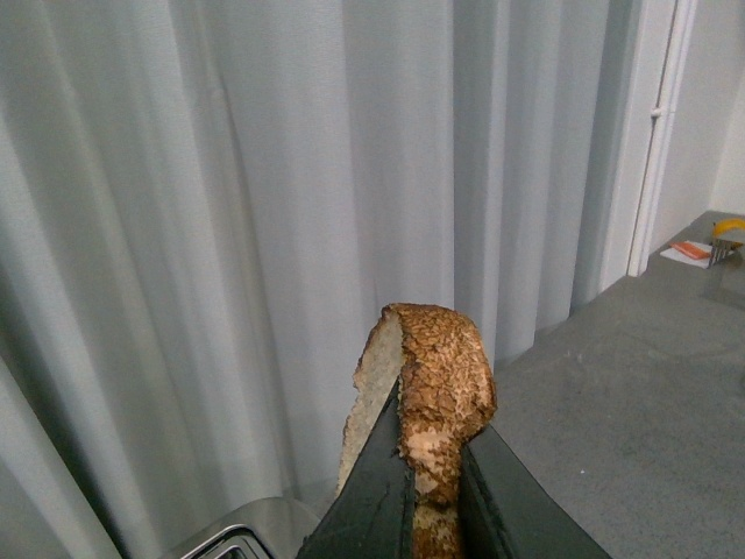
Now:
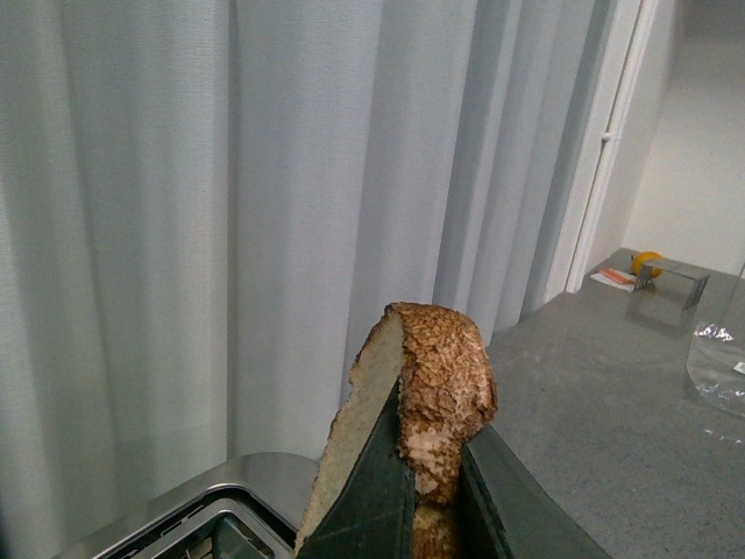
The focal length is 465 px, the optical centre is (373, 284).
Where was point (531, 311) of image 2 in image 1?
[585, 302]
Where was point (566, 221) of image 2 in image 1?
[615, 209]
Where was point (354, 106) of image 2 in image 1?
[338, 192]
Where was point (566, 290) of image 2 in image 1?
[628, 274]
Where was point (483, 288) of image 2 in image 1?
[517, 296]
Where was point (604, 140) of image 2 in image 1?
[654, 116]
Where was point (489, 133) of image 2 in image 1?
[492, 163]
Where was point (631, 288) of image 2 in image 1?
[706, 263]
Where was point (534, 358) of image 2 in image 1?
[578, 356]
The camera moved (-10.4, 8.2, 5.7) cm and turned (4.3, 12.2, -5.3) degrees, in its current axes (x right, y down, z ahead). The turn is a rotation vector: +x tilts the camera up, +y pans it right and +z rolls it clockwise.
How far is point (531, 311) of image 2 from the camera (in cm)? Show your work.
Same point in image 1: (585, 302)
Lens distortion: small
Corrected for the turn = (585, 302) rotated by (-4.3, -12.2, 5.3) degrees = (472, 349)
Parallax in x = 472 − 531 = -59 px
Pixels from centre = 472 − 373 = 99 px
Depth = (focal length × move right − pixels from centre × move ahead) ÷ parallax = (465 × (-10.4) − 99 × 5.7) ÷ (-59) = (-4836 − 564.3) ÷ (-59) = -5400.3 ÷ (-59) = 91.5 cm
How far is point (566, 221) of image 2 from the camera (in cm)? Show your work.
Same point in image 1: (615, 209)
Lens distortion: small
Corrected for the turn = (615, 209) rotated by (-4.3, -12.2, 5.3) degrees = (503, 265)
Parallax in x = 503 − 566 = -63 px
Pixels from centre = 503 − 373 = 130 px
Depth = (focal length × move right − pixels from centre × move ahead) ÷ parallax = (465 × (-10.4) − 130 × 5.7) ÷ (-63) = (-4836 − 741) ÷ (-63) = -5577 ÷ (-63) = 88.5 cm
